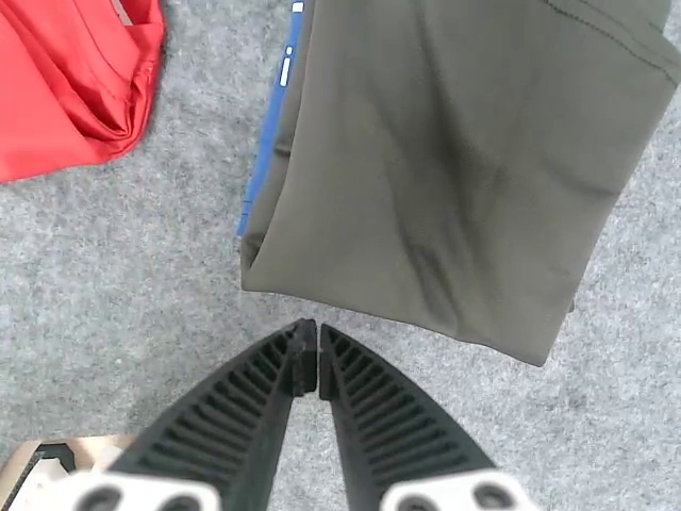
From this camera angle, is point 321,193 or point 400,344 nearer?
point 321,193

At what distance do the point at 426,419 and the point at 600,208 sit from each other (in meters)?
0.14

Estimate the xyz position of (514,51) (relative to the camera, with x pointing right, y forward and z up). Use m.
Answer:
(0.067, 0.196, 0.083)

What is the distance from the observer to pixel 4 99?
20.5cm

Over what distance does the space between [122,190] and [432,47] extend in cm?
16.4

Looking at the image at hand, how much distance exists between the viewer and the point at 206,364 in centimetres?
26.7

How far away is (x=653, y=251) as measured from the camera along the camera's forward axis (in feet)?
1.02

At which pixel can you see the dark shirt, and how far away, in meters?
[447, 170], 0.214 meters

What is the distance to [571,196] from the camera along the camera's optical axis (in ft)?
0.64

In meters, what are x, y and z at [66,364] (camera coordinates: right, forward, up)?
(-0.149, 0.253, -0.057)

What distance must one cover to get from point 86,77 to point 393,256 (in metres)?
0.16

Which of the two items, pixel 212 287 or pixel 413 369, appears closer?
pixel 212 287

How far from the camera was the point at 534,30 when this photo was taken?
19.3 centimetres

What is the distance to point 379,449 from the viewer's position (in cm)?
8.9

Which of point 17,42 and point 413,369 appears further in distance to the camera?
point 413,369

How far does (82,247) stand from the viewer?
0.802ft

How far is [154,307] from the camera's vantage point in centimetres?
25.6

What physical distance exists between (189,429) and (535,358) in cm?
16.4
